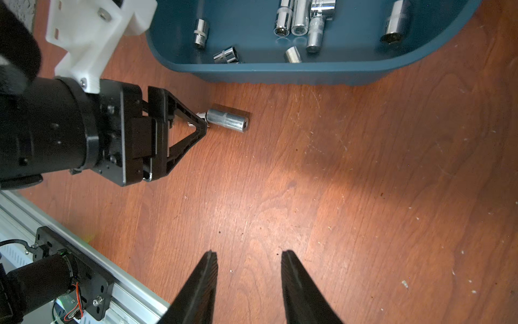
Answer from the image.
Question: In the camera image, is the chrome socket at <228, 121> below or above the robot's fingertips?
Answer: above

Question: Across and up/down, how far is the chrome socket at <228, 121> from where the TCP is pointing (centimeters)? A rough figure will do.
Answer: left 3 / up 3

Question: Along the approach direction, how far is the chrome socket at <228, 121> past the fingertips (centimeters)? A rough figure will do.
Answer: 14

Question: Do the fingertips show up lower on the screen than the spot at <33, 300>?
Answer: no

